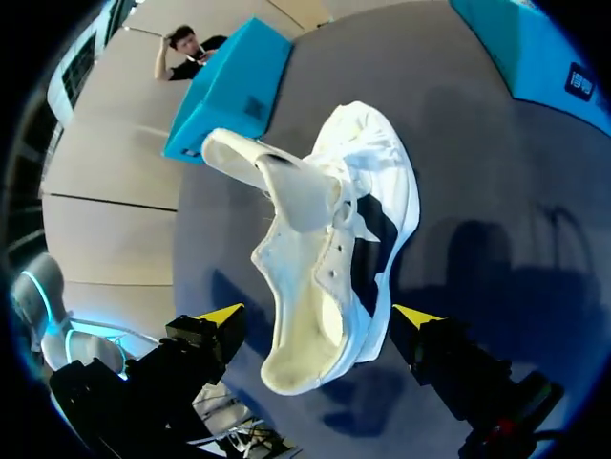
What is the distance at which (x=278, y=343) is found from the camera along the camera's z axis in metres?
0.157

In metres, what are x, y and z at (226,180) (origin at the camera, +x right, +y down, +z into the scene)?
(-0.211, -0.126, 0.415)

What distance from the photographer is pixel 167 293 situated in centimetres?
144.6

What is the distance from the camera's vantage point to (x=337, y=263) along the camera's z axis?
0.396ft

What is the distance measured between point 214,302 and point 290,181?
1.522 ft

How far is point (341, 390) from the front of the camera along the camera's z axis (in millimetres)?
215

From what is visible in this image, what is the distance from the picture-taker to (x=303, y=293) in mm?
172

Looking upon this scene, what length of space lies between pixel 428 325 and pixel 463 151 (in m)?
0.181

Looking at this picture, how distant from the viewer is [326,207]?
112mm

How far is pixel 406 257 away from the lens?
19.0 cm

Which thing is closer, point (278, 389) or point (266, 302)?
point (278, 389)

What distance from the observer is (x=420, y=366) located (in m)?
0.065

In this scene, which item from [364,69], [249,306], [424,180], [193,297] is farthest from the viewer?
[193,297]

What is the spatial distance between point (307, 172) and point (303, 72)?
360 mm

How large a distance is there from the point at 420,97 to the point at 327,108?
13.9 centimetres

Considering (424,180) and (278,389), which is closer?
(278,389)

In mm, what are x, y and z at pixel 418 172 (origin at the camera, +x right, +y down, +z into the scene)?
(105, -66, 186)

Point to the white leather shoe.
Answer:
[315, 288]
